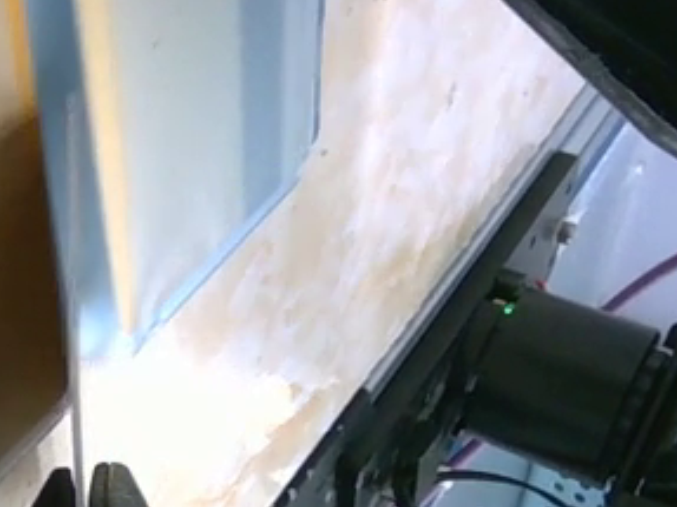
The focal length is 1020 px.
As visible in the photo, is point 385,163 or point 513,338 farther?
point 513,338

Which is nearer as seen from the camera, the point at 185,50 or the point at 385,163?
the point at 185,50

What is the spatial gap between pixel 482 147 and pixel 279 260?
0.473 ft

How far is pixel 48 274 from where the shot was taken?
5.31 inches

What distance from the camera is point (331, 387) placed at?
12.36 inches

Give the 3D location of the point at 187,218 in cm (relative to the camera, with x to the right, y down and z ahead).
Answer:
(-2.4, -0.6, 16.5)

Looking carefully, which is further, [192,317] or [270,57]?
[192,317]

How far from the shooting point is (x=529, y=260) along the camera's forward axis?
0.46m

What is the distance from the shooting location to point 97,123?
133 mm

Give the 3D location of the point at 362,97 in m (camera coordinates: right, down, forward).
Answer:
(0.004, -0.036, 0.252)

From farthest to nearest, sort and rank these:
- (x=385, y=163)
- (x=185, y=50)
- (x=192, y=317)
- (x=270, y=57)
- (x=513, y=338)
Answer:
(x=513, y=338), (x=385, y=163), (x=192, y=317), (x=270, y=57), (x=185, y=50)

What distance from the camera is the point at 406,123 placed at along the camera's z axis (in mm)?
288

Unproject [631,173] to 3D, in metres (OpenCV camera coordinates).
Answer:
(0.170, -0.046, 0.682)

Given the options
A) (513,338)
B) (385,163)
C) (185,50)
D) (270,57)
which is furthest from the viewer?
(513,338)

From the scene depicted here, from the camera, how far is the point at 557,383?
38.7 centimetres

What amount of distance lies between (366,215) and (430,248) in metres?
0.07

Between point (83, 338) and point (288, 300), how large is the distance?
11.0cm

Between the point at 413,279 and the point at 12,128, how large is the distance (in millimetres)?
243

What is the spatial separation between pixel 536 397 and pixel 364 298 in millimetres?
107

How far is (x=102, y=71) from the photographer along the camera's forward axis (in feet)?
0.43

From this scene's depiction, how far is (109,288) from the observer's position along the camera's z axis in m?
0.15

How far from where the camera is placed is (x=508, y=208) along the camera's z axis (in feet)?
1.42

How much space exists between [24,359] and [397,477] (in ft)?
0.84
